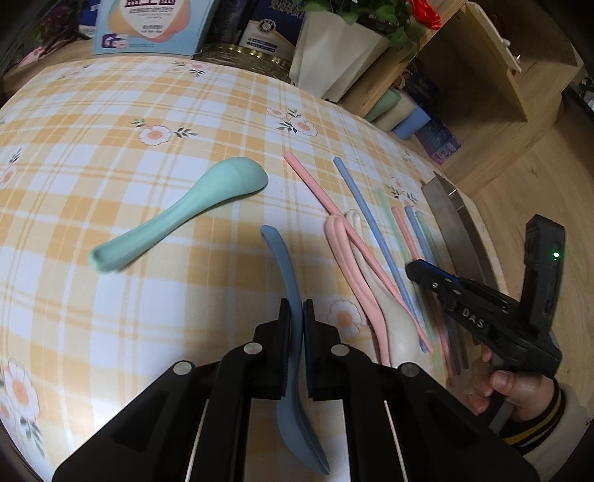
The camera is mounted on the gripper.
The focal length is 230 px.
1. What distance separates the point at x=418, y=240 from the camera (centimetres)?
25.4 cm
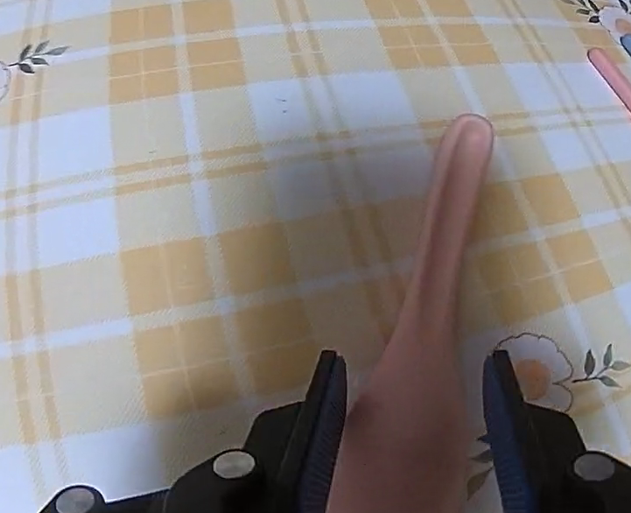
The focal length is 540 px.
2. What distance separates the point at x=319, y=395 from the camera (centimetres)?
10.4 cm
